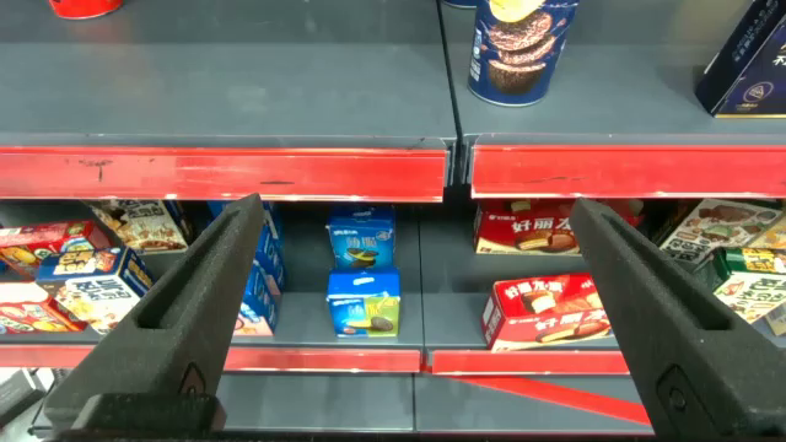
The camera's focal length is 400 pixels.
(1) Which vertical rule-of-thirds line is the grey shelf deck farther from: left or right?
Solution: right
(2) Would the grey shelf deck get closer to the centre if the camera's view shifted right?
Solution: no
